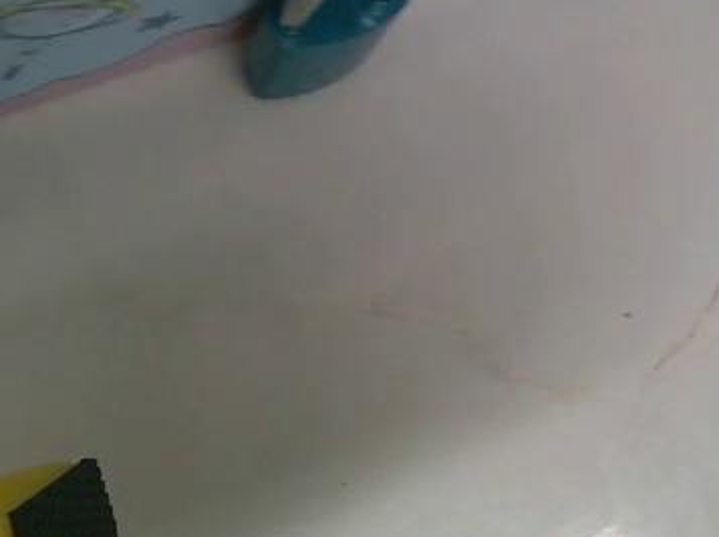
Measured at the fingertips, my distance to the small blue padlock at <327, 33> is 7.3 cm.
The lateral shift required before the jaws line up with the pale blue tin at <49, 49> is 5.8 cm to the left.
Going by the hand-eye camera, the hand must shift toward the pale blue tin at <49, 49> up.
In the pointing direction, the distance still to close between the jaws and the pale blue tin at <49, 49> is 3.8 cm.
